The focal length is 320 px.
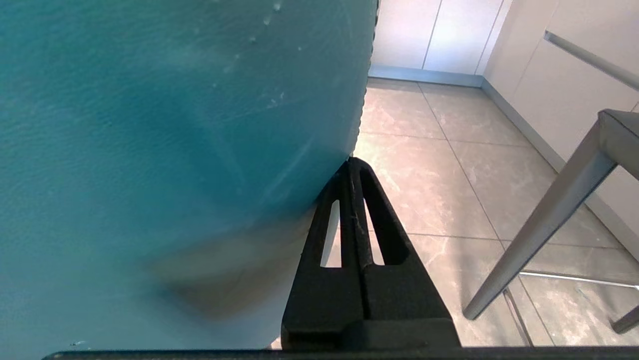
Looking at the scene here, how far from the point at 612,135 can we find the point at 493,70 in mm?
1686

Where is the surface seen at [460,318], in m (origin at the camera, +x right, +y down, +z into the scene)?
(0.363, 0.359, 0.835)

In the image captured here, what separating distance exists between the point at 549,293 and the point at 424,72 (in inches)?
57.45

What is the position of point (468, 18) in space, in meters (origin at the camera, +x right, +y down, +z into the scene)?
(0.831, -0.914, 1.802)

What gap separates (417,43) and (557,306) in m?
1.526

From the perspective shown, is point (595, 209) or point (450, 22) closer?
point (595, 209)

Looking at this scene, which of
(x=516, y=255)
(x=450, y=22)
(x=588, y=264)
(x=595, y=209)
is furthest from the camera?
(x=450, y=22)

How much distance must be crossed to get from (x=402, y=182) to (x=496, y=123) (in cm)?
85.1

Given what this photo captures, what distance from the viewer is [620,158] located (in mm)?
454

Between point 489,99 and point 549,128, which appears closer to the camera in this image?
point 549,128

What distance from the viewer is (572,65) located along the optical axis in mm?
1318

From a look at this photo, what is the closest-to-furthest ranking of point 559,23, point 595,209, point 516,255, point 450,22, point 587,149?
point 587,149, point 516,255, point 595,209, point 559,23, point 450,22

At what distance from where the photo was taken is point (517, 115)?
1.677 metres

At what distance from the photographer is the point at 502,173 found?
1385mm

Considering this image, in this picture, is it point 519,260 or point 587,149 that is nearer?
point 587,149

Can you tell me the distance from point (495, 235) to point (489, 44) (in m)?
1.323

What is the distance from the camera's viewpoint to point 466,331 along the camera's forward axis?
81.3cm

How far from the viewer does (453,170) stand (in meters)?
1.373

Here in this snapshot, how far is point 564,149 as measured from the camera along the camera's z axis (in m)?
1.337

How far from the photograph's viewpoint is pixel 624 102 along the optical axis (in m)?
1.083

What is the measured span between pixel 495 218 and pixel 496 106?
3.373 feet

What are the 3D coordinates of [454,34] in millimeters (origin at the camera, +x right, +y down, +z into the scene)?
(769, -846, 1852)

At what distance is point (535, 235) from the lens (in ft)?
2.065
